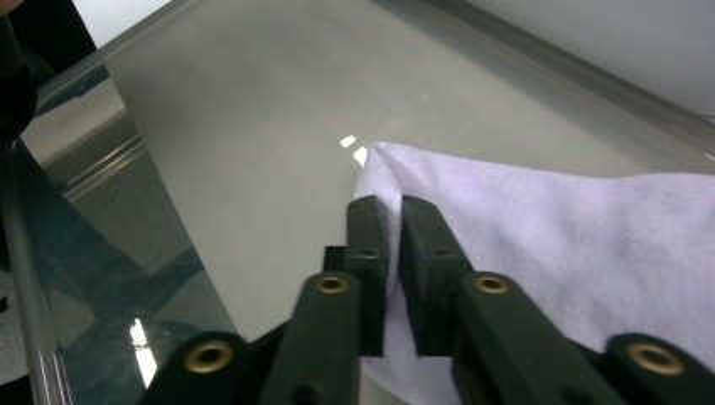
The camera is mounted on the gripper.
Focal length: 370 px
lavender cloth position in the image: [548, 228]
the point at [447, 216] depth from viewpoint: 11.4 centimetres
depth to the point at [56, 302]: 14.9 centimetres
